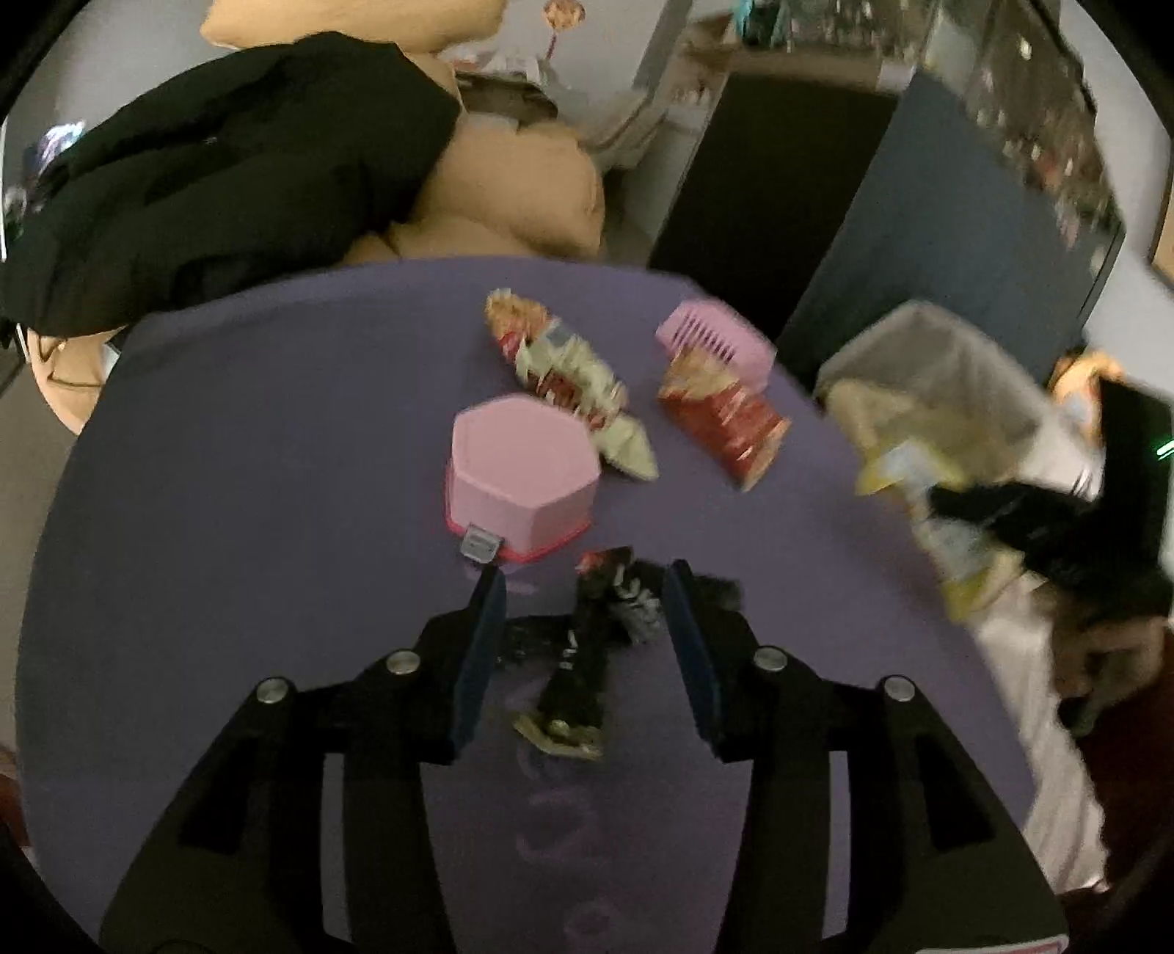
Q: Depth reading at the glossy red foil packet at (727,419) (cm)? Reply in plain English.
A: Somewhere near 24.3 centimeters.
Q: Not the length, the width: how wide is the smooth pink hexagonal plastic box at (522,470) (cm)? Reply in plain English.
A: Just about 5.8 centimeters.
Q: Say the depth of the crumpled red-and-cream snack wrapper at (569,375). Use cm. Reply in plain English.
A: 23.7 centimeters from the camera.
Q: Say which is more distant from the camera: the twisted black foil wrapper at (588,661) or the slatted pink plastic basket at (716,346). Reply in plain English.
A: That would be the slatted pink plastic basket.
